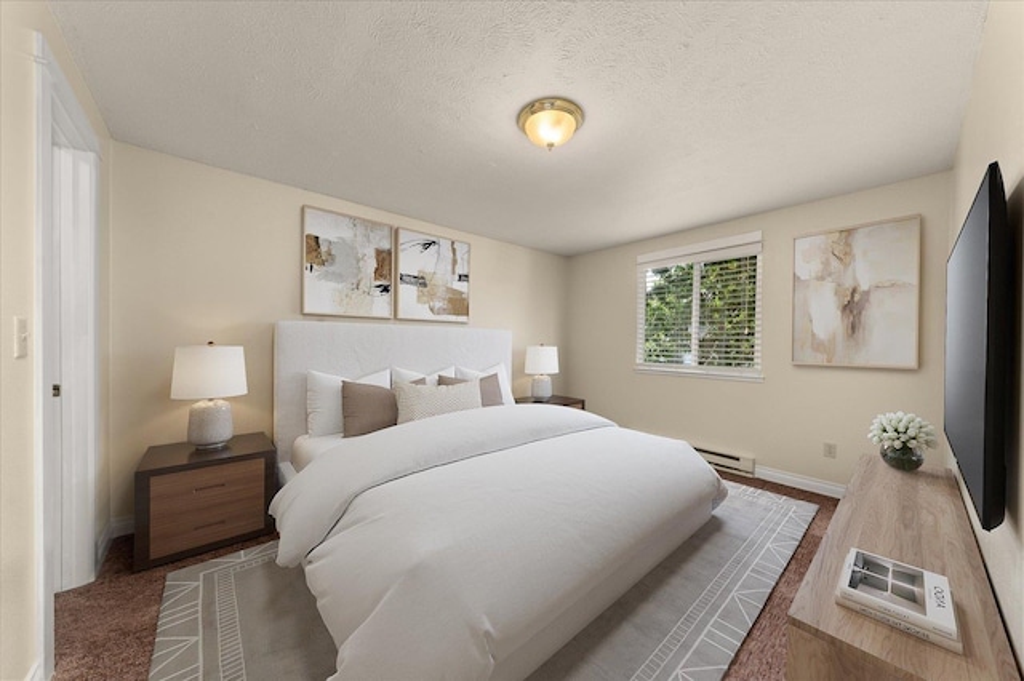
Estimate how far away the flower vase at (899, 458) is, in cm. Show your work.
Edges: (882, 458), (924, 458)
True size ~ 21.4 cm
Size in pixels = 924 - 882 = 42 px
Focal length ~ 380 px
Distance from the camera = focal length * true size / size in pixels = 380 * 21.4 / 42 = 193.6 cm
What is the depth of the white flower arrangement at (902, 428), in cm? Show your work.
Edges: (867, 434), (936, 434)
True size ~ 35.3 cm
Size in pixels = 936 - 867 = 69 px
Distance from the camera = focal length * true size / size in pixels = 380 * 35.3 / 69 = 194.4 cm
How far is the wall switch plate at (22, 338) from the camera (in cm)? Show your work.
Edges: (20, 317), (20, 359)
True size ~ 13.2 cm
Size in pixels = 359 - 317 = 42 px
Distance from the camera = focal length * true size / size in pixels = 380 * 13.2 / 42 = 119.4 cm
